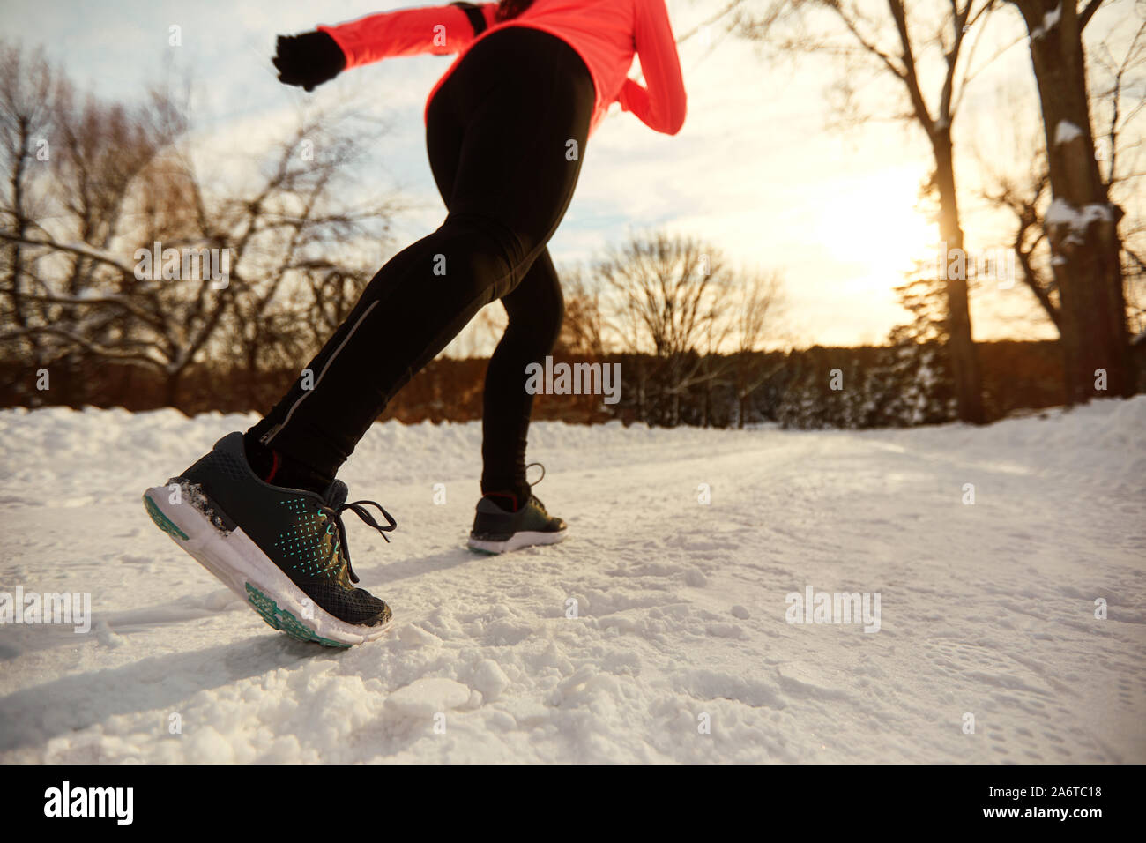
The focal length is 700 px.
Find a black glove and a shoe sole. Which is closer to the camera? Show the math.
Black glove: pixel (308, 60), depth ≈ 105.9 cm
Shoe sole: pixel (251, 573), depth ≈ 73.8 cm
Depths: 73.8 < 105.9
Answer: shoe sole
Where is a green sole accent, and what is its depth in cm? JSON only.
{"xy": [286, 620], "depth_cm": 75.8}
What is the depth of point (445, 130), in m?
1.138
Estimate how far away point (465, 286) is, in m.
0.835
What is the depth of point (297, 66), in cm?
105.9
